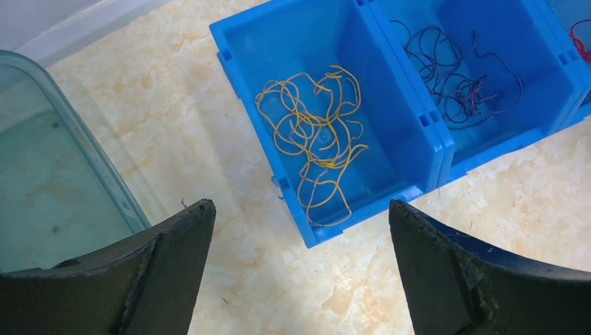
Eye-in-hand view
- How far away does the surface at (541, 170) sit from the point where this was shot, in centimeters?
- The surface at (541, 170) sits about 38 cm away.
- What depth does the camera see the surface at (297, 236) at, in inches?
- Its depth is about 15 in.
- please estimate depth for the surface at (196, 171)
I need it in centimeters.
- The depth is 38 cm.
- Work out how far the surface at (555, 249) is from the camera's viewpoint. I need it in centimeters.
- Close to 37 cm.
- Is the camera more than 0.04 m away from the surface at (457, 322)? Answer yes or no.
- Yes.
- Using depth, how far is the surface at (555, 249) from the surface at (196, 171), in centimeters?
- Close to 46 cm.
